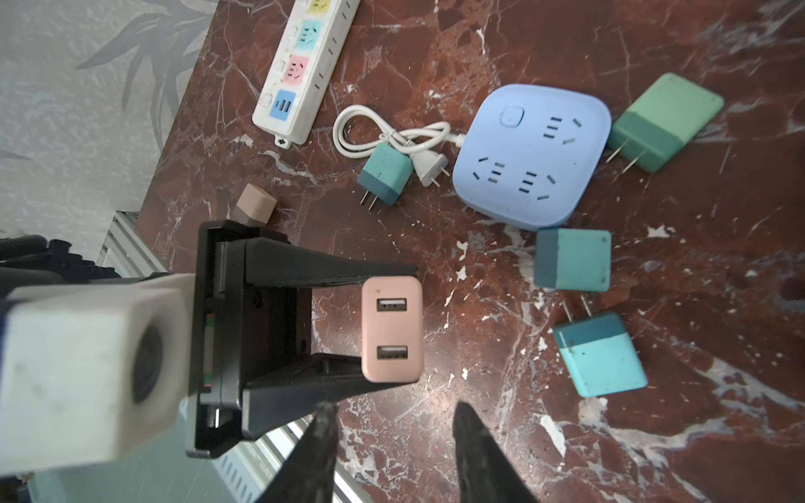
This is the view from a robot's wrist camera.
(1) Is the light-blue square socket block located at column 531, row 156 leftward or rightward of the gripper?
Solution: Right.
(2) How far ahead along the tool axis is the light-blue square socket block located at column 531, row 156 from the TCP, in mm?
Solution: 165 millimetres.
